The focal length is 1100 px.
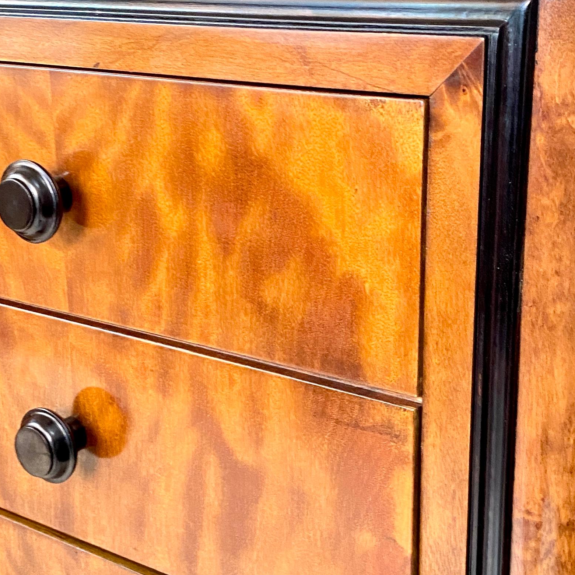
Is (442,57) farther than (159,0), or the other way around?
(159,0)

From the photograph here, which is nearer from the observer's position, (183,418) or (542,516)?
(542,516)

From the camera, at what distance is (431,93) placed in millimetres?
419

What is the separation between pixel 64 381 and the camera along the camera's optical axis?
1.91 ft

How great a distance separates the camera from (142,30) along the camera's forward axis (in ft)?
1.64

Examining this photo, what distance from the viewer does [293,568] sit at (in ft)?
1.68

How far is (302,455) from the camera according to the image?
1.63 ft

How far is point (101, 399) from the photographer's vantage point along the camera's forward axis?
570 millimetres

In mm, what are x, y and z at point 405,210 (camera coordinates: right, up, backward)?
(47, 31, -437)

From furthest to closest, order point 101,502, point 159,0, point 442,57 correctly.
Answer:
point 101,502, point 159,0, point 442,57

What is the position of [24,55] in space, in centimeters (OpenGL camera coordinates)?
(-13, 12, -55)

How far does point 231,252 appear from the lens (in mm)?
494

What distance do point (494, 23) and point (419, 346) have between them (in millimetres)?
132

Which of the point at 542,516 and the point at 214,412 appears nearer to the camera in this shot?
the point at 542,516

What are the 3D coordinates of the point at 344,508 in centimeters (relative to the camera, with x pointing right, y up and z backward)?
(3, -10, -49)

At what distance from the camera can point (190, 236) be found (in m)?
0.51

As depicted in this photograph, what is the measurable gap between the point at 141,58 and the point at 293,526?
0.74 ft

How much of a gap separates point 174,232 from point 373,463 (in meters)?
0.14

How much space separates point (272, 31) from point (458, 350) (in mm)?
152

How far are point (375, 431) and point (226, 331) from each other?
0.09 meters

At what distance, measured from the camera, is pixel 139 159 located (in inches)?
20.2

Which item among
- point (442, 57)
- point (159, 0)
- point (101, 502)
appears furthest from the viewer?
point (101, 502)

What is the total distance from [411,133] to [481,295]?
0.07m
